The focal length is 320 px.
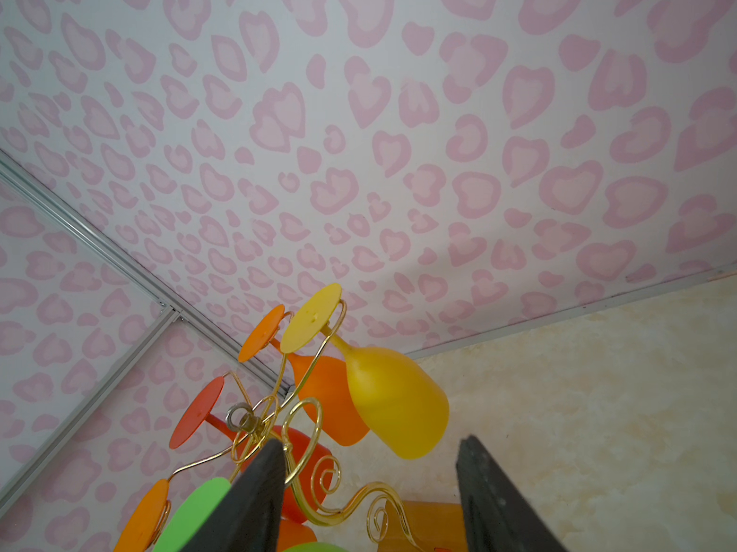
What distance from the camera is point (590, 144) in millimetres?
392

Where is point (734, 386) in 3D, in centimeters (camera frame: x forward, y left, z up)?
(33.7, -38.6, -10.9)

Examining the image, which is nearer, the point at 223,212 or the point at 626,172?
the point at 626,172

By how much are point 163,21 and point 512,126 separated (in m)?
0.51

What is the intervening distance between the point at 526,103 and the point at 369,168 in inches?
8.82

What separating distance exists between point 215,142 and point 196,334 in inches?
21.73

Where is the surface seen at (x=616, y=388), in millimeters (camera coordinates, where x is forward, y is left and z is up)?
(406, -316, -135)

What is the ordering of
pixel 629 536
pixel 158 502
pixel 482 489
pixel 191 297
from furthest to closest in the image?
pixel 191 297, pixel 629 536, pixel 158 502, pixel 482 489

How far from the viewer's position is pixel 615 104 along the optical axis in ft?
1.19

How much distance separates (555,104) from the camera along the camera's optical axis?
37.7 centimetres

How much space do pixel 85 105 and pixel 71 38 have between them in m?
0.10

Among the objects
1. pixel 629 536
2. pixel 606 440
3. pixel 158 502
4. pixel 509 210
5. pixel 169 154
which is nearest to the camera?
pixel 158 502

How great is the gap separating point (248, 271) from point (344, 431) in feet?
1.50

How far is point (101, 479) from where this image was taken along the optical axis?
0.67m

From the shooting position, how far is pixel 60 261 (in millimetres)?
724

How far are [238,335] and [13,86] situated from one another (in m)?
0.66

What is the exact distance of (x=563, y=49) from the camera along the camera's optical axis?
13.58 inches

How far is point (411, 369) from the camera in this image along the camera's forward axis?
314 millimetres

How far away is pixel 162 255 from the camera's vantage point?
2.549 ft

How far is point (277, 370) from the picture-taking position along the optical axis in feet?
3.25

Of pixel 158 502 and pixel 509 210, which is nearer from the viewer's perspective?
pixel 158 502

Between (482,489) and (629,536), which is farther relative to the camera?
(629,536)

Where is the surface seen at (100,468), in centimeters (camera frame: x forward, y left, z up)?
(67.2, 57.1, -38.3)
